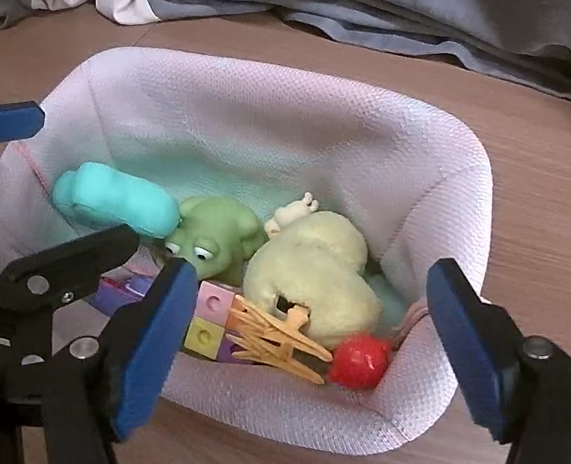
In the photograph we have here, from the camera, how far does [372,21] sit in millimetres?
362

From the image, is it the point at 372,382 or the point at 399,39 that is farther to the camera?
the point at 399,39

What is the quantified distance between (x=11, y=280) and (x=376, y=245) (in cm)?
16.5

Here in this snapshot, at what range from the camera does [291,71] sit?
187 millimetres

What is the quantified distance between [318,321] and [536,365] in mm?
103

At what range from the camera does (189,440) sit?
0.725ft

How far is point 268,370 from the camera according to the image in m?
0.16

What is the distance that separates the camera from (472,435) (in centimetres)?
20.8

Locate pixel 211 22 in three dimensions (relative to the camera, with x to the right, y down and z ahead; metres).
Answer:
(-0.083, -0.221, 0.406)

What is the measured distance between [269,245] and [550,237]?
0.21m

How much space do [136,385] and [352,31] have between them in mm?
385

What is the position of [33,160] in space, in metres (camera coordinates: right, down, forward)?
(-0.134, -0.032, 0.191)

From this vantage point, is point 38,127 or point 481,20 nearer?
point 38,127

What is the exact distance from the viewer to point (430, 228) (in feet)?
0.53

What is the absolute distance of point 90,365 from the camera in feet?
0.25

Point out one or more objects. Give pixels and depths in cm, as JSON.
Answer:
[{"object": "pink fabric basket", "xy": [269, 89], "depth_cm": 19.2}, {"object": "yellow chick plush", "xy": [317, 280], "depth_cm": 16.9}, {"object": "green frog", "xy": [215, 235], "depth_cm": 22.4}, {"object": "teal plush", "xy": [112, 201], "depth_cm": 18.7}, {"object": "red ball", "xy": [358, 361], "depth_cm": 15.0}]

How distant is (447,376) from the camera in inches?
5.13
